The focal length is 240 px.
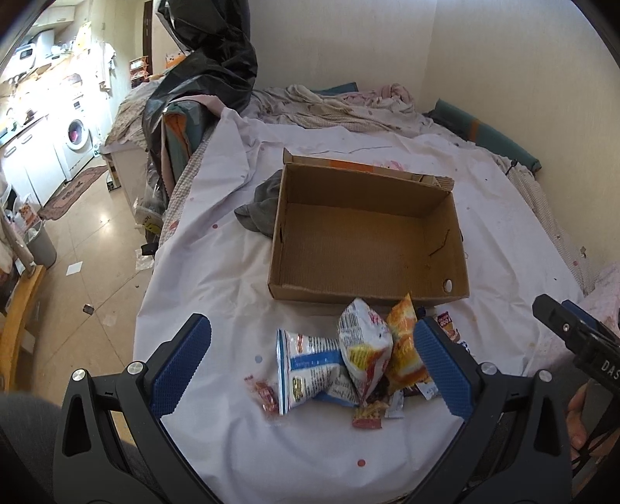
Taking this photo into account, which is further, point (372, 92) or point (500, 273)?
point (372, 92)

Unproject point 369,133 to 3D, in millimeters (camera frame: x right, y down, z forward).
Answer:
(248, -492, 913)

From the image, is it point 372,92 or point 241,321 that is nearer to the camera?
point 241,321

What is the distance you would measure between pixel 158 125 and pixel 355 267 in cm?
62.5

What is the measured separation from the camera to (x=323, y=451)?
0.661 ft

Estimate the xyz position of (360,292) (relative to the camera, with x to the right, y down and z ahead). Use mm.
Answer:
(79, 69, 374)

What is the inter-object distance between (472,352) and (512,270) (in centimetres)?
24.9

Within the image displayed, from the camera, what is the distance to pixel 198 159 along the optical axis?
1.708 feet

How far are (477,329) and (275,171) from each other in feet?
1.92

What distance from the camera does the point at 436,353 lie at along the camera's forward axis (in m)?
0.08

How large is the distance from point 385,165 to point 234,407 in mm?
708

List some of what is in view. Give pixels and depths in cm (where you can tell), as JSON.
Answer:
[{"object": "white-sheeted bed", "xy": [217, 248], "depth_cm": 40.7}, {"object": "blue-and-white packet", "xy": [310, 368], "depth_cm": 24.2}, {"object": "white bag", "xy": [364, 353], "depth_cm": 20.6}, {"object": "washing machine", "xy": [80, 136]}]

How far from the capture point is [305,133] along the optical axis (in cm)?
84.7

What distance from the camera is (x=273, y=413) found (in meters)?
0.23

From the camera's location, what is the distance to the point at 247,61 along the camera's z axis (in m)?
0.76

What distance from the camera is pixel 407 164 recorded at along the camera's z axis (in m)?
0.68

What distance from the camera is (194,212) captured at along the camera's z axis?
0.44 m

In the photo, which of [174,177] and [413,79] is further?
[413,79]
